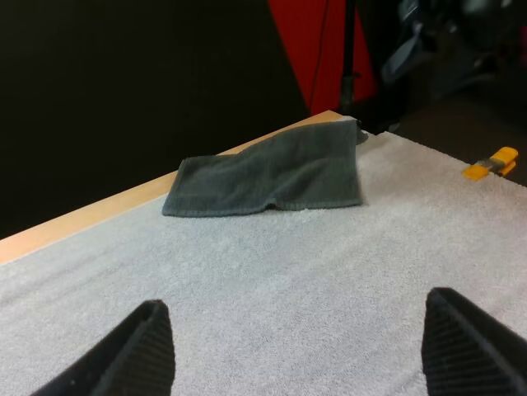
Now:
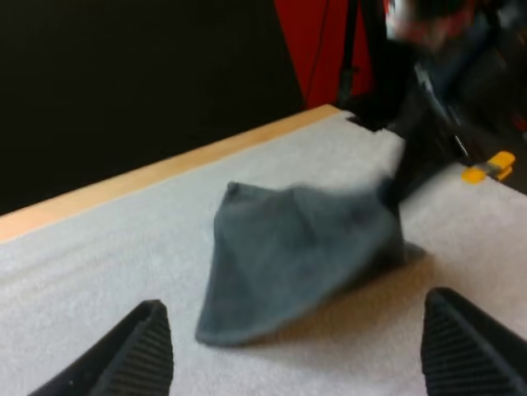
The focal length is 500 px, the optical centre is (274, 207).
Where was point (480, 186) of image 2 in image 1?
[483, 181]
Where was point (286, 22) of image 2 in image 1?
[285, 33]
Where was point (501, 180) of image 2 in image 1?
[504, 175]
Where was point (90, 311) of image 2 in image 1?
[103, 320]
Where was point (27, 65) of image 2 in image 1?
[35, 88]
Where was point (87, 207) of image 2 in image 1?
[97, 220]
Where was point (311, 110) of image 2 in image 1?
[313, 117]
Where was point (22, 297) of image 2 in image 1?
[37, 309]
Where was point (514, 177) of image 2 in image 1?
[517, 172]
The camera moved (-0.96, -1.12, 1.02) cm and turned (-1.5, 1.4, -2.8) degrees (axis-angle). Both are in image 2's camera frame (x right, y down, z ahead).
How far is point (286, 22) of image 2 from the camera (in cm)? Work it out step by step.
In image 1: (285, 33)
Lens distortion: small
Corrected for the turn = (285, 33) rotated by (1.5, -1.4, 2.8) degrees = (282, 19)
Disparity in x = 282 - 286 = -4 px, too small to triangulate
Depth by eye: about 113.7 cm
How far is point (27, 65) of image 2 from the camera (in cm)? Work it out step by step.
In image 1: (35, 88)
Lens distortion: small
Corrected for the turn = (35, 88) rotated by (1.5, -1.4, 2.8) degrees = (25, 60)
Disparity in y = 60 - 65 = -5 px, too small to triangulate
Depth by eye: about 88.5 cm
